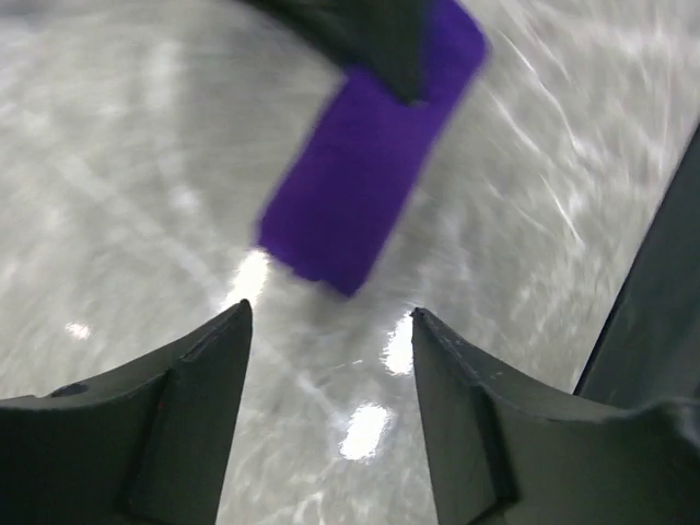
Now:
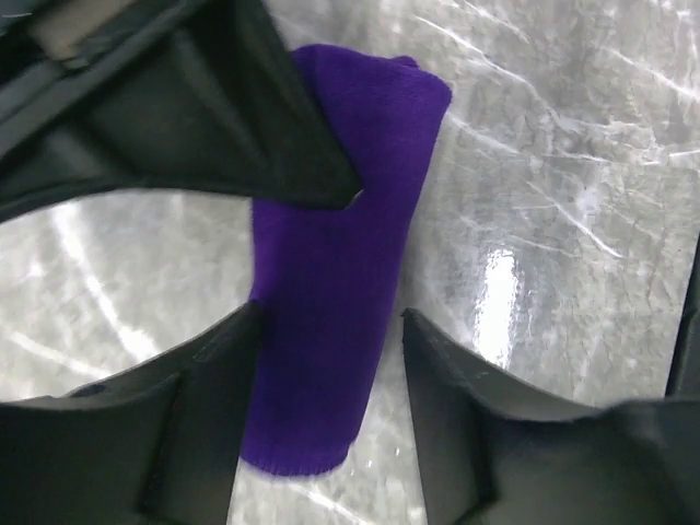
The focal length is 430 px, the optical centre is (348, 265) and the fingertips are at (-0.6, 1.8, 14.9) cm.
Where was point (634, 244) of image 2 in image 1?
[597, 243]
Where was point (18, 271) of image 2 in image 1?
[104, 101]
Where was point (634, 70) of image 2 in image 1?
[628, 122]
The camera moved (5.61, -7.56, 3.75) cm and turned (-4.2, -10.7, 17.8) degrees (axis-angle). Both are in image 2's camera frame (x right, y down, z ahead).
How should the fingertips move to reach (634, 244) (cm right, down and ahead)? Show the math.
Same point in image 1: (597, 243)
Lens distortion: small
Corrected for the turn = (597, 243) rotated by (4.2, 10.7, -17.8) degrees = (694, 106)
Disparity in y = 106 - 244 = -138 px
Pixels from centre = 106 - 265 = -159 px
Depth = (focal length * move down - pixels from centre * move ahead) / disparity = (430 * (-7.56) - (-159) * 3.75) / (-138) = (-3250.8 - (-596.25)) / (-138) = -2654.55 / (-138) = 19.2 cm
Right of the camera: about 13.0 cm
Down from the camera: about -0.9 cm
From the fingertips = (right, down, depth) - fingertips = (13.0, -0.9, 19.2) - (-0.6, 1.8, 14.9) = (13.6, -2.7, 4.3) cm
Is that point where the fingertips would close? no
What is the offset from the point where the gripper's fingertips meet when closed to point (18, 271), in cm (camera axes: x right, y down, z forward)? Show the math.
Same point in image 1: (104, 101)
Lens distortion: small
Corrected for the turn = (104, 101) rotated by (4.2, 10.7, -17.8) degrees = (157, 147)
Disparity in x = 157 - 18 = 139 px
Pixels from centre = 157 - 348 = -191 px
Depth = (focal length * move right - pixels from centre * move ahead) / disparity = (430 * 5.61 - (-191) * 3.75) / 139 = (2412.3 - (-716.25)) / 139 = 3128.55 / 139 = 22.5 cm
Right of the camera: about -17.6 cm
Down from the camera: about 0.3 cm
From the fingertips = (right, down, depth) - fingertips = (-17.6, 0.3, 22.5) - (-0.6, 1.8, 14.9) = (-17.0, -1.5, 7.6) cm
Is that point where the fingertips would close? no
